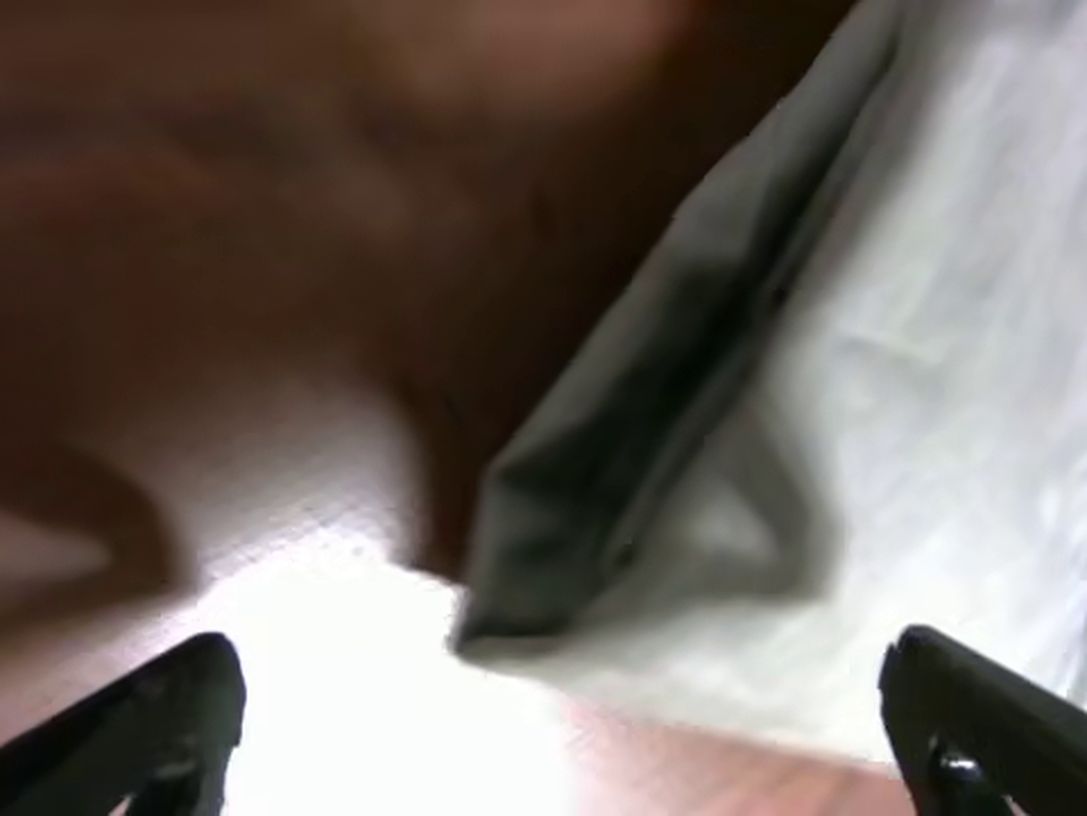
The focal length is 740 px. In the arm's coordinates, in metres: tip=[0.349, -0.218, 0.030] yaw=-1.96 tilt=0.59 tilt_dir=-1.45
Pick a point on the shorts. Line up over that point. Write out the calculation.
Shorts: pixel (583, 556)
Where the gripper would land: (445, 565)
Gap right in the image: about 0.024 m
Gap up in the image: about -0.001 m
Image right, in the arm's axes = (cos(yaw), sin(yaw)) = (cos(-1.96), sin(-1.96)) = (-0.379, -0.925)
Image up, in the arm's axes = (-sin(yaw), cos(yaw)) = (0.925, -0.379)
Move = gap right * image right + gap up * image up = 0.024 * (-0.379, -0.925) + (-0.001) * (0.925, -0.379) = (-0.010, -0.022) m
Goal = tip + move = (0.349, -0.218) + (-0.010, -0.022) = (0.339, -0.240) m
Distance to move = sqrt((-0.010)^2 + (-0.022)^2) = 0.024 m
Lined up already (within 0.02 m)? 0.024 >= 0.02, so no
